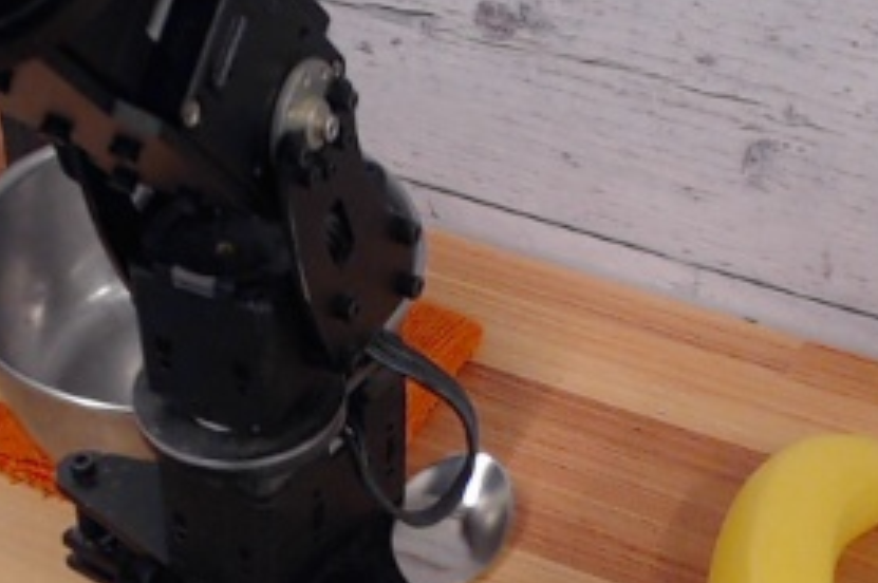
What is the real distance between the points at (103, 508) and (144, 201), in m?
0.079
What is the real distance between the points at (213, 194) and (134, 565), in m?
0.128
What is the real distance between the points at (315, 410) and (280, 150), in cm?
6.6
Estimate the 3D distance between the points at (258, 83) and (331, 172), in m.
0.028
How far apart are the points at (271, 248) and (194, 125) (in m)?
0.060
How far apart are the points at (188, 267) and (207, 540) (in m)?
0.065
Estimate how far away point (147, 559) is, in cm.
40.8
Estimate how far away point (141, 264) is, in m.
0.335
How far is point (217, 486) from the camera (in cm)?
36.5
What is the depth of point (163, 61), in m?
0.278
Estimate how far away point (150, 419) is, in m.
0.356
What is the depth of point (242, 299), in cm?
33.0
